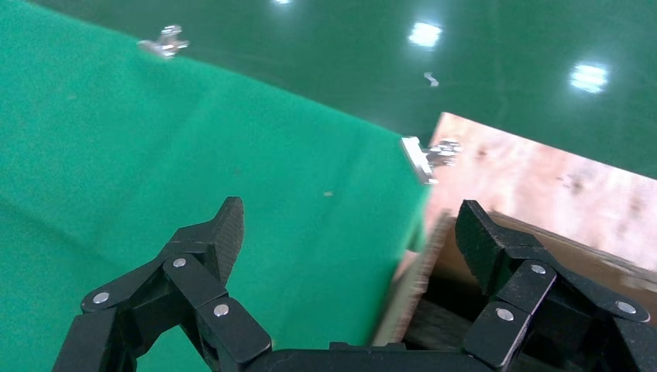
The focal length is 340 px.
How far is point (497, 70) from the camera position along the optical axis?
45.1cm

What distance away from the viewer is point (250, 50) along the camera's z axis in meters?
0.53

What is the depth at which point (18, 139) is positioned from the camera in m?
0.53

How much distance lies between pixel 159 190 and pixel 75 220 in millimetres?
131

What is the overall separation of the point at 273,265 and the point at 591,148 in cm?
41.5

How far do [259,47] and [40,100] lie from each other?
0.37m

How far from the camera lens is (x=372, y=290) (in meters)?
0.39

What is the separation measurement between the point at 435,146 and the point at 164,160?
375mm

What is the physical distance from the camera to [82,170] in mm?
496

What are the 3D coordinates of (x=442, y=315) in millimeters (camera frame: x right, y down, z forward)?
(119, 133, 358)

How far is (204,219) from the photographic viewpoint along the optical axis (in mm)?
446

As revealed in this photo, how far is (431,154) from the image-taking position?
0.43 meters

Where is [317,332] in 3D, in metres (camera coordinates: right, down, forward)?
(-0.015, 0.163, 0.386)

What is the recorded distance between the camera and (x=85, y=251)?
0.46 metres

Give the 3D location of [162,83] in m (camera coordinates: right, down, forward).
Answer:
(-0.261, -0.165, 0.520)

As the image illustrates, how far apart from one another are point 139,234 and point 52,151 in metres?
0.22

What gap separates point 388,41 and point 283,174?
250 mm

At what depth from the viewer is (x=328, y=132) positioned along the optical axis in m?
0.46
